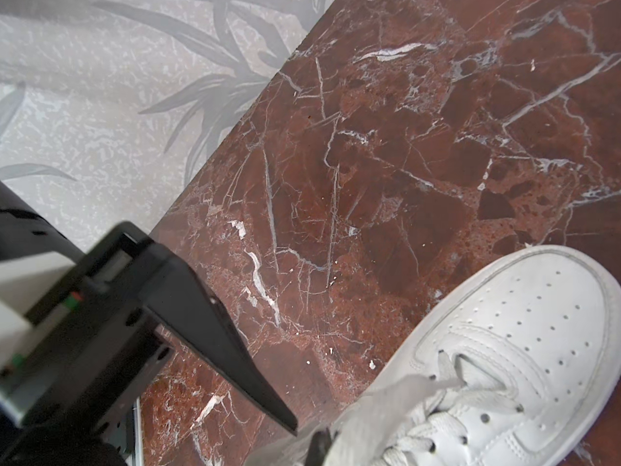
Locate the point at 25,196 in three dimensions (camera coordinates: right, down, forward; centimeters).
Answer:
(-48.7, -5.6, 59.8)

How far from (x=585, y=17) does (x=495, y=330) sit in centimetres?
27.2

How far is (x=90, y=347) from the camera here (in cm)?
11.7

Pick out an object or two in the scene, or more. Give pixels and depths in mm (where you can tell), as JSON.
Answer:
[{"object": "sneaker", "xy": [530, 342], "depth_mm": 145}, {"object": "lace", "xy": [381, 403]}]

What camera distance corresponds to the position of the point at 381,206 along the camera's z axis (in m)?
0.317

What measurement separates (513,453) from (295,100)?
18.89 inches

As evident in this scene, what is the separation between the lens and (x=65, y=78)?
1.777 feet

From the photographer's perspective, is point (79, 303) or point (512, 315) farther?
point (512, 315)

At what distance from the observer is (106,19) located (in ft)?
1.731

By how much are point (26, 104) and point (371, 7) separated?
53.3 centimetres

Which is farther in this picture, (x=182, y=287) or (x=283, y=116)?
(x=283, y=116)

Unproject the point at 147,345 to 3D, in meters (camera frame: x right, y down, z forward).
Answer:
(-0.080, 0.052, 0.163)

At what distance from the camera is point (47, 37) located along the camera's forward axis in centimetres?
51.1

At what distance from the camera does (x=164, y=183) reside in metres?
0.677

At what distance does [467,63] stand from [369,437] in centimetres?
34.9

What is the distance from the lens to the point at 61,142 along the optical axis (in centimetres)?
58.0

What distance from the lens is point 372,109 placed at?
0.389 meters

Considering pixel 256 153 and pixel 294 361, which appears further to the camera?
pixel 256 153
